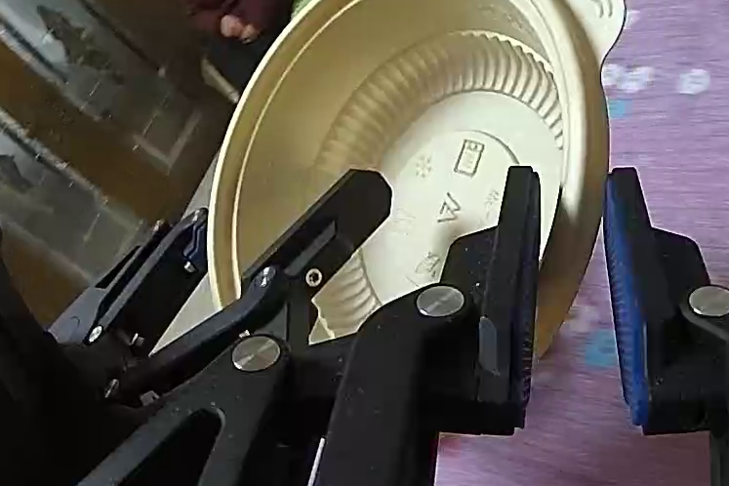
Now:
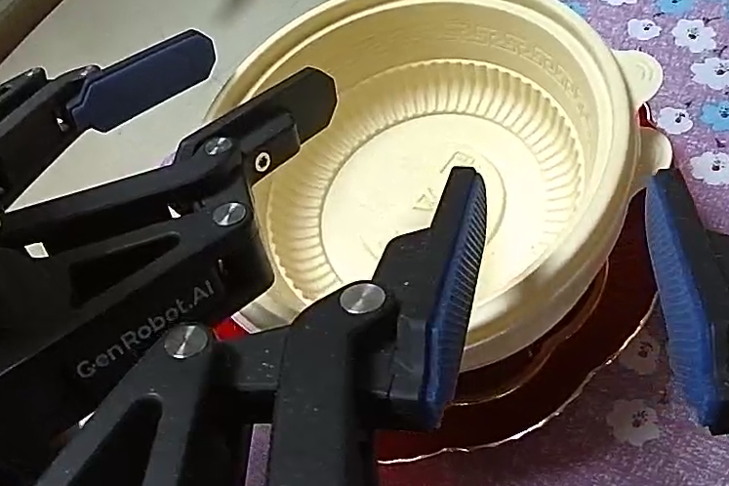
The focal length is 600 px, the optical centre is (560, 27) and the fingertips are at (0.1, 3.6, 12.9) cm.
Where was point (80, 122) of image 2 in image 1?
[199, 264]
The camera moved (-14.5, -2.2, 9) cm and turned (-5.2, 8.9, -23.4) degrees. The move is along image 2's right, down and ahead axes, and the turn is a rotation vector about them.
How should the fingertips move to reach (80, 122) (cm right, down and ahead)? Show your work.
Match in image 1: (199, 264)
Lens distortion: too large to triangulate
Depth ≈ 14.0 cm
Right of the camera ≈ -14.8 cm
Down from the camera ≈ 2.9 cm
Offset = (right, down, depth) - fingertips = (-14.8, 2.9, 14.0) - (0.1, 3.6, 12.9) = (-14.9, -0.7, 1.1) cm
Is that point where the fingertips would close? no
